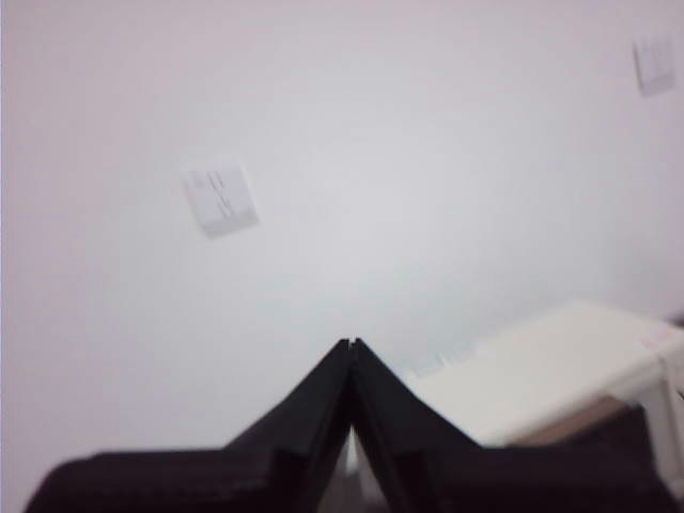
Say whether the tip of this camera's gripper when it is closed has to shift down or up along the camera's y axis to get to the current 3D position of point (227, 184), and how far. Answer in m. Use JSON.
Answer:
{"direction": "up", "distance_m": 0.145}

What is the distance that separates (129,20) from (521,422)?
2.438ft

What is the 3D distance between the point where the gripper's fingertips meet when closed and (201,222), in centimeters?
68.7

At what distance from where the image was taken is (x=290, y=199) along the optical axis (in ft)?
2.61

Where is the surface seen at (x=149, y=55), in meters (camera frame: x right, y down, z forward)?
(-0.296, -0.298, 0.718)

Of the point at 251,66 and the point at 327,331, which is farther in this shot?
the point at 327,331

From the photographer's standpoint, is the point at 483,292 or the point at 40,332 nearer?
the point at 40,332

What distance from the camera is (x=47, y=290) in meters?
0.72

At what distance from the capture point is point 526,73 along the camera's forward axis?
0.88 metres

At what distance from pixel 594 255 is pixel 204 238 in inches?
29.34

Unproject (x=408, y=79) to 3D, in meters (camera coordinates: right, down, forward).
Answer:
(0.099, -0.301, 0.824)

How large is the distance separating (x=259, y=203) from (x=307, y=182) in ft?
0.28

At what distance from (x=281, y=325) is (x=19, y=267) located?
0.39 m

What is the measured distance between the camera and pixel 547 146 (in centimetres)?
91.1

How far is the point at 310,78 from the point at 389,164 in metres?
0.19

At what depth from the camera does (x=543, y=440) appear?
1.649 ft

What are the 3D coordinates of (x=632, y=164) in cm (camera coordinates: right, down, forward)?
(55.9, -18.5, 96.8)

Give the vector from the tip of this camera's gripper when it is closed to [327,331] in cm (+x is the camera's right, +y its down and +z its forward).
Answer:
(-4.0, 9.9, 71.4)

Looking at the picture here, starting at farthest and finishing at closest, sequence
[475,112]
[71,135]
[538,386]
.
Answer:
1. [475,112]
2. [71,135]
3. [538,386]

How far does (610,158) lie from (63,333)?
3.318 feet

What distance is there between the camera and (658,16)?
940 millimetres

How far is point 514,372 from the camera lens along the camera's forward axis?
1.991 feet

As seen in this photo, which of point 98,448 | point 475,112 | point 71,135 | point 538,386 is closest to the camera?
point 538,386

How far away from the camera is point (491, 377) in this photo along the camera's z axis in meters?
0.61

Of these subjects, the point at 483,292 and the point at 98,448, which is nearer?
the point at 98,448

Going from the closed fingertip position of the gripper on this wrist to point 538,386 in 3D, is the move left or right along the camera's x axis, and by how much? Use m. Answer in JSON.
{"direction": "right", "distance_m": 0.216}

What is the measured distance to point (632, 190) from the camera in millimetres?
976
